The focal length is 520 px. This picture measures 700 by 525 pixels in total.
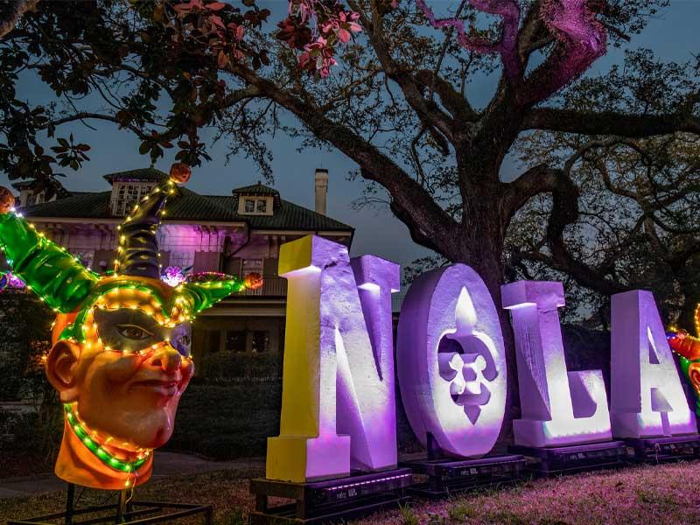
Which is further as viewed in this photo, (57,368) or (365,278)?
(365,278)

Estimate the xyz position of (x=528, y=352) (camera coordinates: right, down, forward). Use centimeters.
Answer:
(238, 120, 689)

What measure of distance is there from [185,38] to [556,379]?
232 inches

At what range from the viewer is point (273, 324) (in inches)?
766

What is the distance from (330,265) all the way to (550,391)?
12.1ft

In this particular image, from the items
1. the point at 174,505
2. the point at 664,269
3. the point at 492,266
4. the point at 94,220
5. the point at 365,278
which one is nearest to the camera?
the point at 174,505

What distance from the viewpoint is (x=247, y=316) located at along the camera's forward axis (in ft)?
63.6

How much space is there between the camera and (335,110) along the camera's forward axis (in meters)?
13.1

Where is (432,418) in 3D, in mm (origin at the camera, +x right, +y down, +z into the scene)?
(889, 1679, 5547)

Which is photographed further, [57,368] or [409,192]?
[409,192]

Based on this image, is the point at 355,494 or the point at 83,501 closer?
the point at 355,494

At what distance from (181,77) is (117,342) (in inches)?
106

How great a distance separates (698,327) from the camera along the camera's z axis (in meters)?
8.56

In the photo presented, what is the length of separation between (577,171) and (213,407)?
13240 mm

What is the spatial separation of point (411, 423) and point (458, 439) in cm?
55

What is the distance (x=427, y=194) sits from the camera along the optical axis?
10.6m

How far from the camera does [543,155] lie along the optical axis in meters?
16.9

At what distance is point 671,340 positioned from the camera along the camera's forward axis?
27.2 ft

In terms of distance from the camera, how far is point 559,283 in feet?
23.2

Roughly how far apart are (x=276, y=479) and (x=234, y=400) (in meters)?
9.29

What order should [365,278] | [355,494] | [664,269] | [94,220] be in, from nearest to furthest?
[355,494] < [365,278] < [664,269] < [94,220]

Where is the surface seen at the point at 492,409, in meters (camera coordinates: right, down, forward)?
(1.67, 1.73, 6.05)

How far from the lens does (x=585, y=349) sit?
15.0 meters
